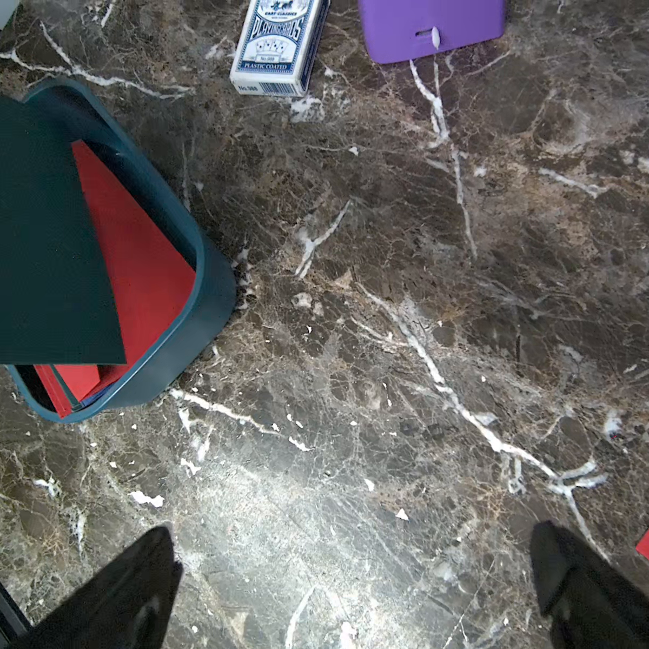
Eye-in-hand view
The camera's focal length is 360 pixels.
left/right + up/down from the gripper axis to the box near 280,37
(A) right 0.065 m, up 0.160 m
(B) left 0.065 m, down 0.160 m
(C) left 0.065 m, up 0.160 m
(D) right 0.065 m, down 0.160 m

C

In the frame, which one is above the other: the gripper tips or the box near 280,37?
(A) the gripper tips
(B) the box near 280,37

B

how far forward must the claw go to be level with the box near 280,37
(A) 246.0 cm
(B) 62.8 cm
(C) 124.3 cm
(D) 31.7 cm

D

